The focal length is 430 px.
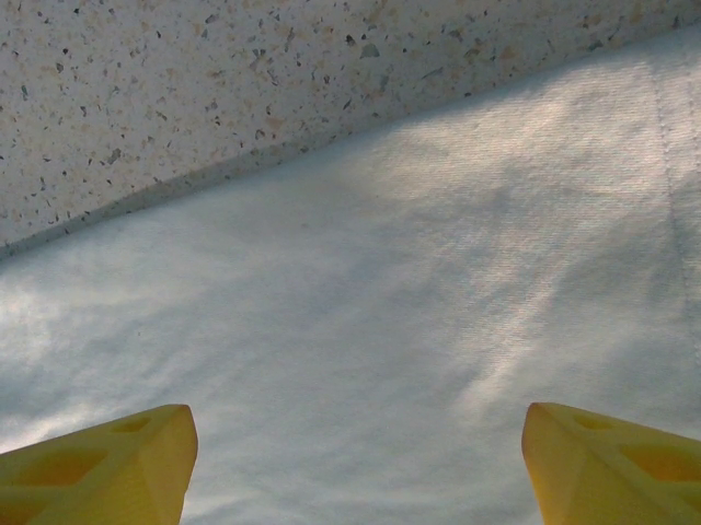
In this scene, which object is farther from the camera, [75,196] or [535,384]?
[75,196]

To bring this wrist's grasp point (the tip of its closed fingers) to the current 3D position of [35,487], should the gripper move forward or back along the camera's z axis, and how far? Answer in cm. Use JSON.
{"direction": "back", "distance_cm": 3.3}

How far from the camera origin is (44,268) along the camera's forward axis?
17.6cm

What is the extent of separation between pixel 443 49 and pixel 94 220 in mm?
140

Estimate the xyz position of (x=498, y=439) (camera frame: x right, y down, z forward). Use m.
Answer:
(0.047, 0.055, 0.136)

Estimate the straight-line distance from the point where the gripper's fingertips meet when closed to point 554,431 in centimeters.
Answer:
3.9

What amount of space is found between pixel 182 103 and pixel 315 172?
0.176ft

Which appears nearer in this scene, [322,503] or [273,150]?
[273,150]

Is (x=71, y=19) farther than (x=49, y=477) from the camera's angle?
Yes

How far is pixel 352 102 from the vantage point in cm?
12.9

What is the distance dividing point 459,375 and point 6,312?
19.5cm

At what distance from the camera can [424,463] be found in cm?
14.5

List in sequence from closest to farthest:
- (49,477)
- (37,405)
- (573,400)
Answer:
1. (49,477)
2. (573,400)
3. (37,405)

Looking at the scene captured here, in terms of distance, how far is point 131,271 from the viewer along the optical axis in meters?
0.164

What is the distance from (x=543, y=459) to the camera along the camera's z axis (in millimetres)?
85

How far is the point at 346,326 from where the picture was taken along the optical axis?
14.3 centimetres

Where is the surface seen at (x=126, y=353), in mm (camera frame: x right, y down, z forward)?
(-92, 35, 173)

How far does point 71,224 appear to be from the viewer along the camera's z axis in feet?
0.554

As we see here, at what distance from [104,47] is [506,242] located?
5.98 inches

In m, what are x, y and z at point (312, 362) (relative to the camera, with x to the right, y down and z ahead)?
(-0.014, 0.033, 0.150)

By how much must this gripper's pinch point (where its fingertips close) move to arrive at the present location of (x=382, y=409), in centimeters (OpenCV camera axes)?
(0.9, 1.4, 5.2)

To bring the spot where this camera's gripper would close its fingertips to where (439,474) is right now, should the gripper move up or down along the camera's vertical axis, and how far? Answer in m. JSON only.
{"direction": "down", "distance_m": 0.035}

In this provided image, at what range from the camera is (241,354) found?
15.7 centimetres

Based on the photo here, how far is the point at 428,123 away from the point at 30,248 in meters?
0.170

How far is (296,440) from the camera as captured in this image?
158mm

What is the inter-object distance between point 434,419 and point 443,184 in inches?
2.99

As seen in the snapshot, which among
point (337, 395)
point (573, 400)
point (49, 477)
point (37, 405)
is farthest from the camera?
point (37, 405)
